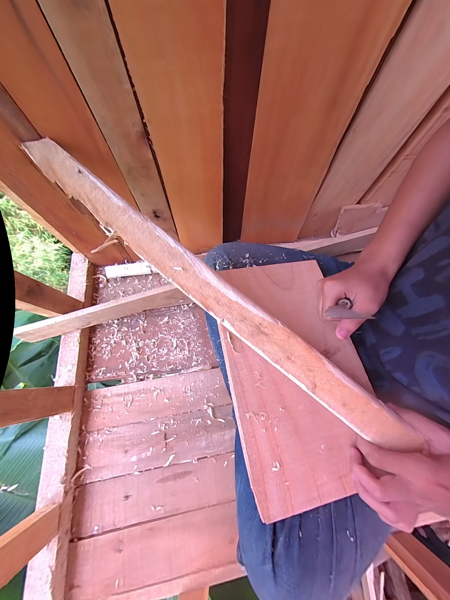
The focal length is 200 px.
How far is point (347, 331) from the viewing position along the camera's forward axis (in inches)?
10.02

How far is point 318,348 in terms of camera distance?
31.4cm

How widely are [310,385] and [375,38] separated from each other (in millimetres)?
449

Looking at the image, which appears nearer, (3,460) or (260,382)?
(260,382)

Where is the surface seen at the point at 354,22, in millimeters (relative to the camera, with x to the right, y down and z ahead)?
(158, -339, 248)

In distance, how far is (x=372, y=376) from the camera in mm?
310

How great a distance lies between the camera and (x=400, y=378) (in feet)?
0.881

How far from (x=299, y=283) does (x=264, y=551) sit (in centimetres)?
34.8

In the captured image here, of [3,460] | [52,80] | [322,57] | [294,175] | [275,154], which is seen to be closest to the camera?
[52,80]

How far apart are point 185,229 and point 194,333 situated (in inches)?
10.57

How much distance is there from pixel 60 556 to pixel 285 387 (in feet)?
1.666

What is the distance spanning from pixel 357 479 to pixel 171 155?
52.5 cm

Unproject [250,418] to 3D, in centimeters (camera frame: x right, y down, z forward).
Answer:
(3.2, 15.1, 25.8)

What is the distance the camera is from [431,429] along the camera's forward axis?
0.776ft

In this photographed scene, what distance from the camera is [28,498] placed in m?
0.819

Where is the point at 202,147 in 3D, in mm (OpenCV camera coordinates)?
(-37, -253, 336)

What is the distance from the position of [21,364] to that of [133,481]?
66.23 inches

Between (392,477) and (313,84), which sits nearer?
(392,477)

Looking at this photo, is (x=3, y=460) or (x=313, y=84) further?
(x=3, y=460)

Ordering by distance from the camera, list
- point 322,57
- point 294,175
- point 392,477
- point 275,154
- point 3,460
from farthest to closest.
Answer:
point 3,460 > point 294,175 > point 275,154 > point 322,57 > point 392,477

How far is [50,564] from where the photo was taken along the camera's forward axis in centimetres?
34.8

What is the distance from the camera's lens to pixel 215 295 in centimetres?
26.0

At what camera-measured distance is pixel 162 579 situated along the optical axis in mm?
372
